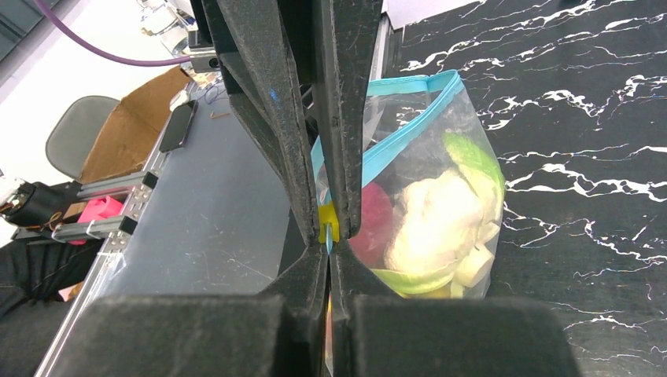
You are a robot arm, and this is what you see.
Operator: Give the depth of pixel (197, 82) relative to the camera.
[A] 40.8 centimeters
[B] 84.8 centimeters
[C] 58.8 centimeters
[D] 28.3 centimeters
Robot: [B] 84.8 centimeters
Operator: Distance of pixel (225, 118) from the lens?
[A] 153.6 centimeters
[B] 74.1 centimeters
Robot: [B] 74.1 centimeters
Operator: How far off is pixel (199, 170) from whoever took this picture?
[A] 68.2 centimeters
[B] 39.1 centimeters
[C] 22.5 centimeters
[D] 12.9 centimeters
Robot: [A] 68.2 centimeters
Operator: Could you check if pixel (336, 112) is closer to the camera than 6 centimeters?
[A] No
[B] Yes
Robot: [A] No
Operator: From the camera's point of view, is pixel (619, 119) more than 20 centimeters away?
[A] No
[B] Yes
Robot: [B] Yes
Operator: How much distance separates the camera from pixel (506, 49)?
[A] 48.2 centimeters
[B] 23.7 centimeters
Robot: [A] 48.2 centimeters
